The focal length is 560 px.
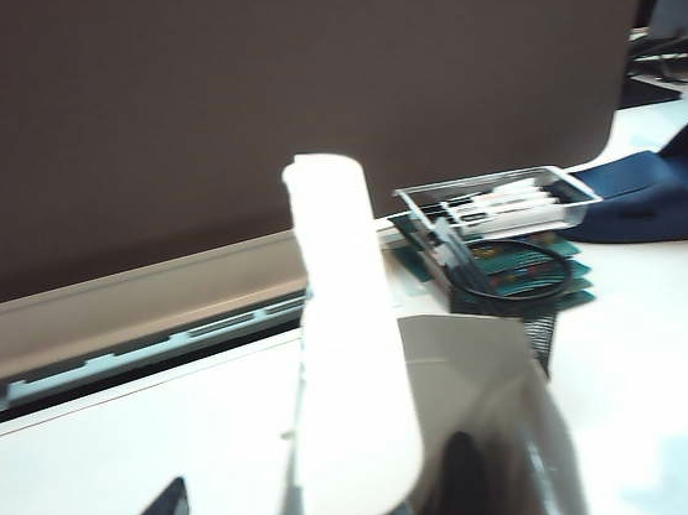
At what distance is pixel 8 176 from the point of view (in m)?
0.491

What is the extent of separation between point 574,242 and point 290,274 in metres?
0.325

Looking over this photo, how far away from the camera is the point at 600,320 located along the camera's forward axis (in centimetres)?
51.4

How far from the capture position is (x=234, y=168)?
0.574 m

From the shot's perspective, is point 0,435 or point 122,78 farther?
point 122,78

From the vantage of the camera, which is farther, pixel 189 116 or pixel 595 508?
pixel 189 116

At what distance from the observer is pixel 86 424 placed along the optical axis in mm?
442

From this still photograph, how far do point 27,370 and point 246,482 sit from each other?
261mm

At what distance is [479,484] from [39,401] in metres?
0.394

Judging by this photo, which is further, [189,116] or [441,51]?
[441,51]

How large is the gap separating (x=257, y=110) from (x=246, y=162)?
0.175 ft

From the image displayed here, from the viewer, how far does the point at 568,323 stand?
0.512m

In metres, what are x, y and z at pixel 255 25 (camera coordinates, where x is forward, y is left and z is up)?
(0.523, 0.081, 0.213)

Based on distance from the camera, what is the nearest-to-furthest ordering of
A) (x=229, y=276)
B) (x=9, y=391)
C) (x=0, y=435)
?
(x=0, y=435) → (x=9, y=391) → (x=229, y=276)

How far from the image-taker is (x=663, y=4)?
1137 millimetres

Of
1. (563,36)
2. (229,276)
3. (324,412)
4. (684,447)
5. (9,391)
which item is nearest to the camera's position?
(324,412)

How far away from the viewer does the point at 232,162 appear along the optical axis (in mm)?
571

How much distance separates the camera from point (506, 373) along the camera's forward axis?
22.2cm

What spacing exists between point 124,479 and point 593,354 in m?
0.379

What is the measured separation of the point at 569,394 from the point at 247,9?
0.427 meters

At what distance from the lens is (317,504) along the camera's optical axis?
83mm

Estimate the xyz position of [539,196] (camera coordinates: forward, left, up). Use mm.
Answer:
(580, -200, 62)

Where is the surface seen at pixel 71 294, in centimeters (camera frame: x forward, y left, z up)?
(52.6, 25.6, -3.4)
